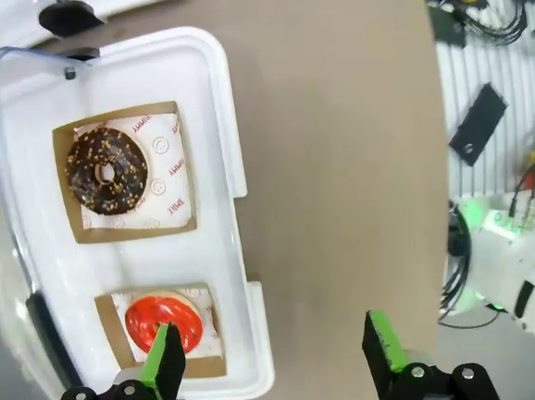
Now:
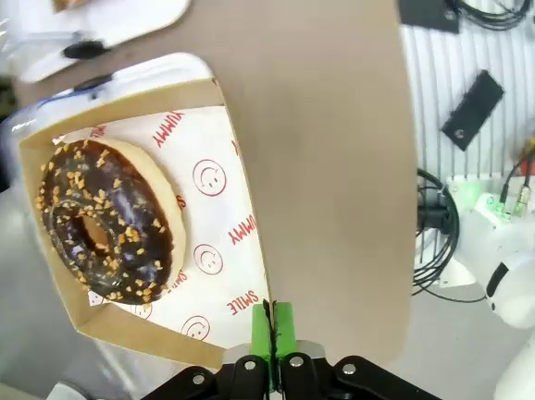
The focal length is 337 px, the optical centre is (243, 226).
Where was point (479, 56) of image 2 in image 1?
[481, 71]
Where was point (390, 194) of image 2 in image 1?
[421, 208]
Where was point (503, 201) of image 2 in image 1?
[512, 216]
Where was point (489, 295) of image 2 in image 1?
[517, 316]
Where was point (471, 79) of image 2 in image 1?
[475, 93]
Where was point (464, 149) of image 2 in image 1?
[472, 164]
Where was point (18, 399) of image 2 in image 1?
out of view
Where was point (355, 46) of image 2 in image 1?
[388, 40]
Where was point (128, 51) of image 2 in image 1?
[118, 27]
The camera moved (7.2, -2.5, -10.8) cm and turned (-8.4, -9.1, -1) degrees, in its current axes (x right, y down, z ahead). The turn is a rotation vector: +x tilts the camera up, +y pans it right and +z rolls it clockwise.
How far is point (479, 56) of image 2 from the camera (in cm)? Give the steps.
Same point in image 1: (481, 71)
Lens distortion: too large to triangulate
Estimated depth ≈ 43.0 cm
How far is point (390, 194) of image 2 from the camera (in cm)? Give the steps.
Same point in image 1: (421, 208)
Lens distortion: too large to triangulate
Estimated depth ≈ 43.2 cm
